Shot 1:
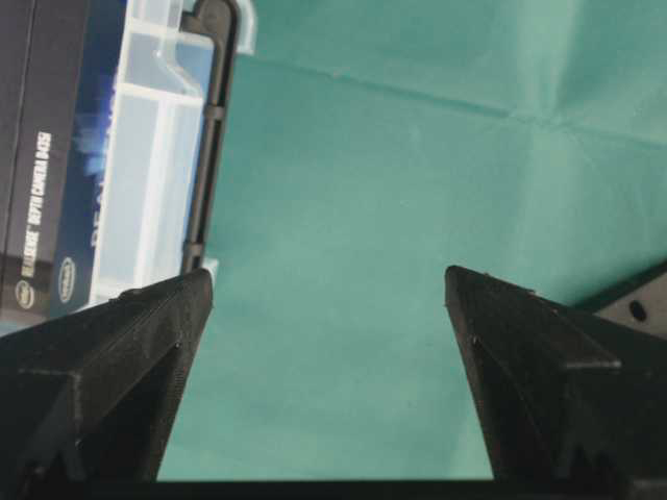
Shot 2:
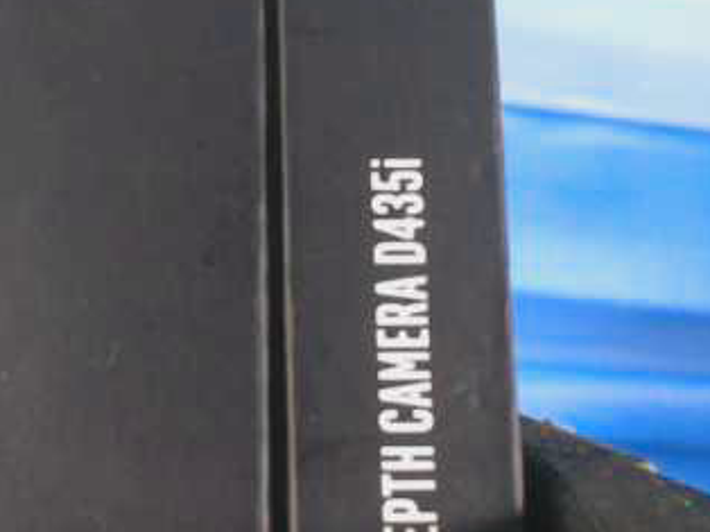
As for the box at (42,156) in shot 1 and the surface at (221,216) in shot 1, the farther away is the surface at (221,216) in shot 1.
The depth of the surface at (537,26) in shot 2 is 33.0 cm.
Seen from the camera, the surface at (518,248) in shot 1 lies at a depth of 38.6 cm.
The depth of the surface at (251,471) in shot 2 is 12.3 cm.
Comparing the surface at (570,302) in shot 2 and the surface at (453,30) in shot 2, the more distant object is the surface at (570,302) in shot 2.
